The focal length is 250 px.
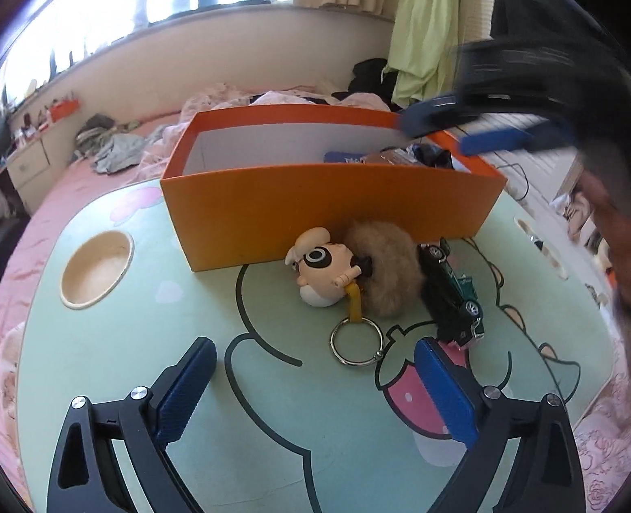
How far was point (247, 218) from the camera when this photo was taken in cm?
12.3

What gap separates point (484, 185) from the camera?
14.7 centimetres

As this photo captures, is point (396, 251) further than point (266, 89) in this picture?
No

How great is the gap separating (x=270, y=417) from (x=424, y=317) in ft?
0.333

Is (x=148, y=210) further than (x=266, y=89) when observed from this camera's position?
No

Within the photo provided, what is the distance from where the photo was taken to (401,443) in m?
0.084

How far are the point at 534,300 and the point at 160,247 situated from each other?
0.295 m

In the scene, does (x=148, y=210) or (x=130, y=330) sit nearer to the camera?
(x=130, y=330)

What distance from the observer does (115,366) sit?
0.089m

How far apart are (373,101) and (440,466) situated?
93.1 cm

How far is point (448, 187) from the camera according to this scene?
14.1 cm

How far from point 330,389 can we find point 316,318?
0.038 meters

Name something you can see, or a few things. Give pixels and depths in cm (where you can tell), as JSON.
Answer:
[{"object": "slot handle", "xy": [539, 248]}, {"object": "orange box", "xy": [328, 205], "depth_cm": 13.0}, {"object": "doll-head keychain", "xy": [326, 272], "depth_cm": 12.1}, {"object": "brown fur ball", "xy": [386, 270], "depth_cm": 12.0}, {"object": "metal ring", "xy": [357, 341]}, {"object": "green toy car", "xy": [453, 292], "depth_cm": 12.6}]

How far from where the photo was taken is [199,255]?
0.435ft

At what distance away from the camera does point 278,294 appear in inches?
5.31

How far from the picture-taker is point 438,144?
0.760 feet

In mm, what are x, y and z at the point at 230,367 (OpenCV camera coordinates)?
(-39, 50, 102)

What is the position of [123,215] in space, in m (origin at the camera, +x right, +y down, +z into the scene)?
(-0.163, -0.037, 0.169)
